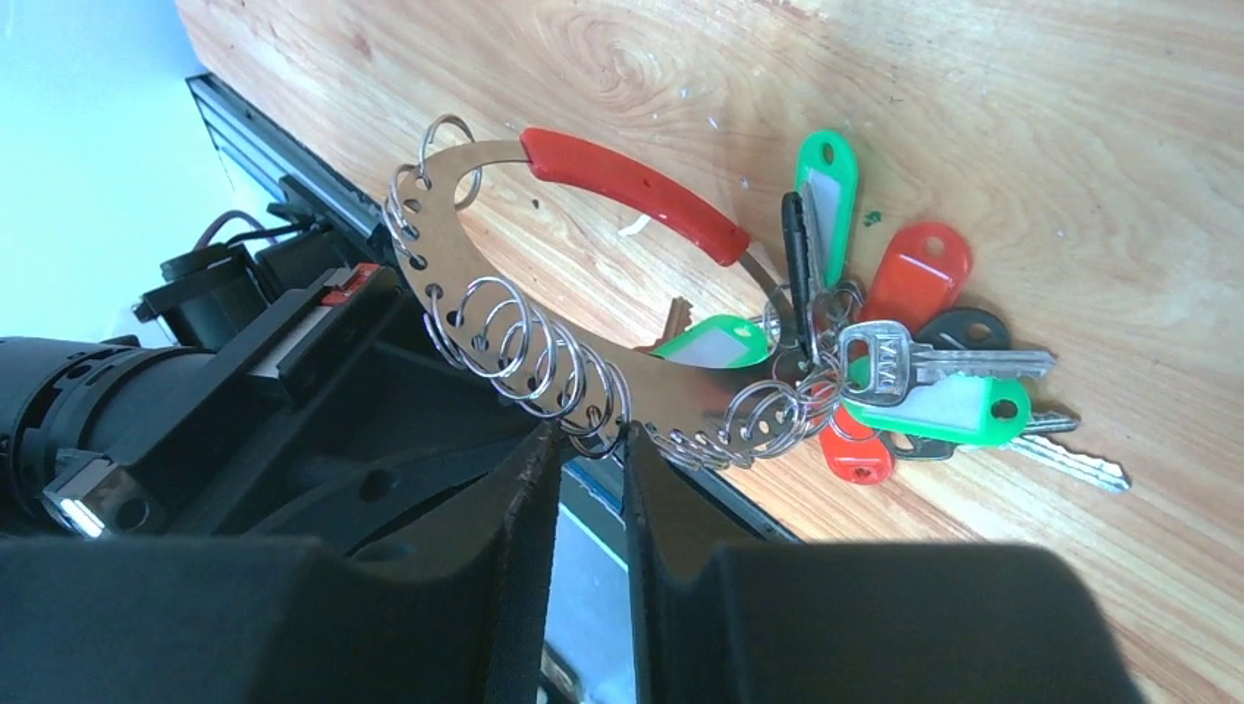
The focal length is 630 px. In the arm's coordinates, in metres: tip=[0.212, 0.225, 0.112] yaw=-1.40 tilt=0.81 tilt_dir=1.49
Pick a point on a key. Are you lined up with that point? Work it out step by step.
Key: pixel (908, 365)
Where the gripper would land if lowered straight down: (784, 294)
Error right in the picture ≈ 0.041 m
Error up in the picture ≈ -0.003 m
Picture right, in the arm's axes = (cos(yaw), sin(yaw)) = (cos(-1.40), sin(-1.40)) = (0.170, -0.985)
Picture up, in the arm's axes = (-sin(yaw), cos(yaw)) = (0.985, 0.170)
Move = error right * picture right + error up * picture up = 0.041 * (0.170, -0.985) + (-0.003) * (0.985, 0.170) = (0.004, -0.041) m
New position = tip + move = (0.212, 0.225) + (0.004, -0.041) = (0.216, 0.184) m
Length of the move = sqrt(0.004^2 + (-0.041)^2) = 0.041 m
Lined up (within 0.02 m)? 0.041 >= 0.02, so no
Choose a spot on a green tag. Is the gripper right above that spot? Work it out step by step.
Green tag: pixel (723, 343)
Where the gripper would land if lowered straight down: (784, 294)
Error right in the picture ≈ -0.006 m
Error up in the picture ≈ -0.012 m
Picture right, in the arm's axes = (cos(yaw), sin(yaw)) = (cos(-1.40), sin(-1.40)) = (0.170, -0.985)
Picture up, in the arm's axes = (-sin(yaw), cos(yaw)) = (0.985, 0.170)
Move = error right * picture right + error up * picture up = -0.006 * (0.170, -0.985) + (-0.012) * (0.985, 0.170) = (-0.013, 0.004) m
New position = tip + move = (0.212, 0.225) + (-0.013, 0.004) = (0.199, 0.229) m
Length of the move = sqrt((-0.013)^2 + 0.004^2) = 0.014 m
Lined up (within 0.02 m)? 0.014 < 0.02, so yes
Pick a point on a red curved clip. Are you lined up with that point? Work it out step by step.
Red curved clip: pixel (572, 162)
Where the gripper would land if lowered straight down: (784, 294)
Error right in the picture ≈ -0.049 m
Error up in the picture ≈ 0.039 m
Picture right, in the arm's axes = (cos(yaw), sin(yaw)) = (cos(-1.40), sin(-1.40)) = (0.170, -0.985)
Picture up, in the arm's axes = (-sin(yaw), cos(yaw)) = (0.985, 0.170)
Move = error right * picture right + error up * picture up = -0.049 * (0.170, -0.985) + 0.039 * (0.985, 0.170) = (0.030, 0.055) m
New position = tip + move = (0.212, 0.225) + (0.030, 0.055) = (0.242, 0.280) m
Length of the move = sqrt(0.030^2 + 0.055^2) = 0.063 m
Lined up (within 0.02 m)? 0.063 >= 0.02, so no
